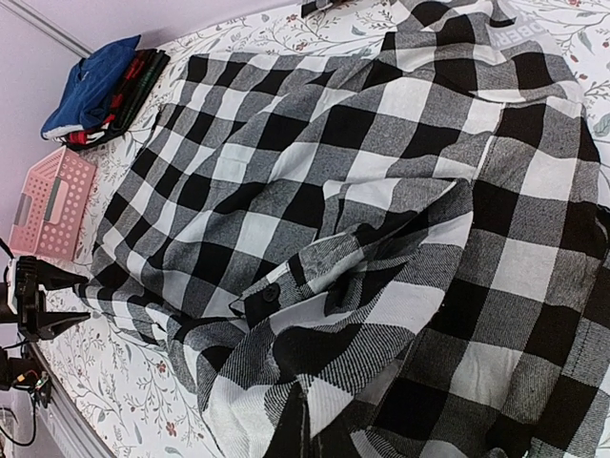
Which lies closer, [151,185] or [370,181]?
[370,181]

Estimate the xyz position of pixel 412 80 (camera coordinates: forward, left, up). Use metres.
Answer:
(0.258, -0.094, 0.130)

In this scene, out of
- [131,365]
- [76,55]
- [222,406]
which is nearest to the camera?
[222,406]

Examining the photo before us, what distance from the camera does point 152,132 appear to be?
0.461 m

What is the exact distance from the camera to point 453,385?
181mm

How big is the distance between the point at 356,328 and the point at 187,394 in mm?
263

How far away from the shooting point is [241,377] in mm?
135

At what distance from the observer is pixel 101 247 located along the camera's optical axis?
0.420m

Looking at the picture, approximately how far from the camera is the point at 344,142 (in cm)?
27.7

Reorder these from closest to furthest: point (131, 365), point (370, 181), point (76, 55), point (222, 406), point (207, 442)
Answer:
1. point (222, 406)
2. point (370, 181)
3. point (207, 442)
4. point (131, 365)
5. point (76, 55)

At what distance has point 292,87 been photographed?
1.069ft

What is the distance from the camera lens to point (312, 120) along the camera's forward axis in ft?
0.967

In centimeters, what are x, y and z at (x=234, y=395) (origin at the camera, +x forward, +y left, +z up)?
(12.2, 3.0, -7.1)

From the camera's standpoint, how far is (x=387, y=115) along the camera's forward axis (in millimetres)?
265

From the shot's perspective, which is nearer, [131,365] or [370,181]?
[370,181]

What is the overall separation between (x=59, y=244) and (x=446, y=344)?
602 millimetres

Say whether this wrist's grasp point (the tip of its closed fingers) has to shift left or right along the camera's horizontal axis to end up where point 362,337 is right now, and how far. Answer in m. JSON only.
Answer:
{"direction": "right", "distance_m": 0.020}

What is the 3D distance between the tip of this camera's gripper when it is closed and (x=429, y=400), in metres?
0.135

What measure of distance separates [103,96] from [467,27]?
0.545 m

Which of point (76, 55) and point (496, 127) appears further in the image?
point (76, 55)

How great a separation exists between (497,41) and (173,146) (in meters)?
0.404

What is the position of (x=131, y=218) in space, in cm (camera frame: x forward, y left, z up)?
(40.5, 24.3, 1.3)

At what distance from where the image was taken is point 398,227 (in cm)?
20.9

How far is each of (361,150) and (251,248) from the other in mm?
132

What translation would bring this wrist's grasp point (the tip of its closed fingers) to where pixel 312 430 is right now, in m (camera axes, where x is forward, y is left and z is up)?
(-0.026, 0.000, 0.004)

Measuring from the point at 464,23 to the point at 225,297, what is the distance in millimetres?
340

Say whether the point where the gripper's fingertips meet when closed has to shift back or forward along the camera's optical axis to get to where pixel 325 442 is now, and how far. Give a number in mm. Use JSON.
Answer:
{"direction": "back", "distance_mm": 32}
